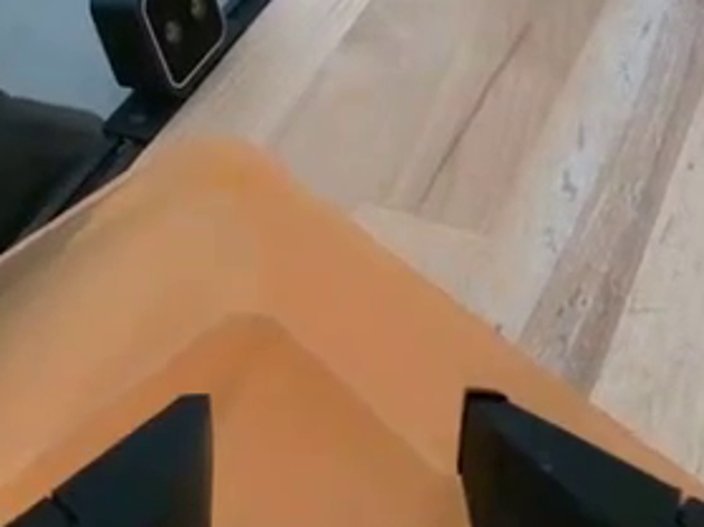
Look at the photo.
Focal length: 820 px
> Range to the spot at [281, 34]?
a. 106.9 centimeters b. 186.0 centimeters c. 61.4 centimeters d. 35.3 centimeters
d. 35.3 centimeters
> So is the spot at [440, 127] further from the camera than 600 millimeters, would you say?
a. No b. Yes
a. No
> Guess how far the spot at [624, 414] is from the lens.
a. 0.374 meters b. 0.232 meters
b. 0.232 meters
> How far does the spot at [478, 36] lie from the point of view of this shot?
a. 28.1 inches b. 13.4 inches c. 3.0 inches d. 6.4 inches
b. 13.4 inches
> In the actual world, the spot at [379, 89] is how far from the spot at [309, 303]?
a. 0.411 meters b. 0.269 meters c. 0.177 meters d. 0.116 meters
d. 0.116 meters
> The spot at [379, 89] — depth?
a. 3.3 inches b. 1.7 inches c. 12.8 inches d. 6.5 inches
c. 12.8 inches
